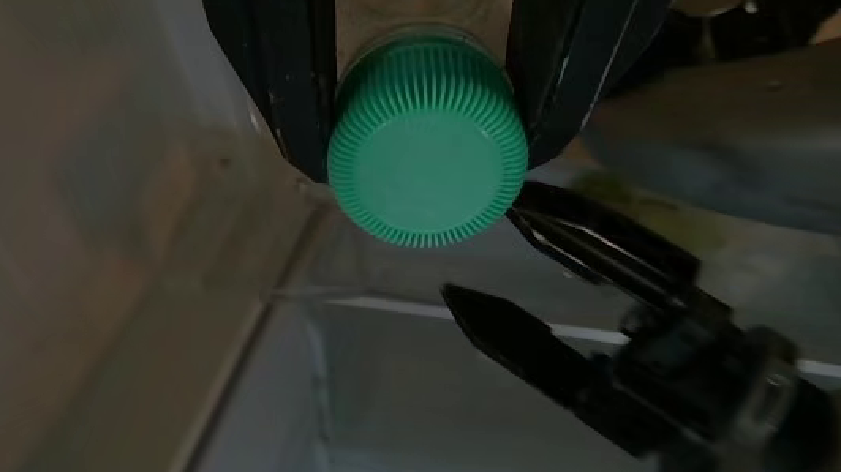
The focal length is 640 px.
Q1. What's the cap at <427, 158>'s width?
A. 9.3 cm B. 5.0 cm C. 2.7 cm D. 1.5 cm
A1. C

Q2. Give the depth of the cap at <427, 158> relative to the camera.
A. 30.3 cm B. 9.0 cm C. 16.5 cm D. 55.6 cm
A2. B

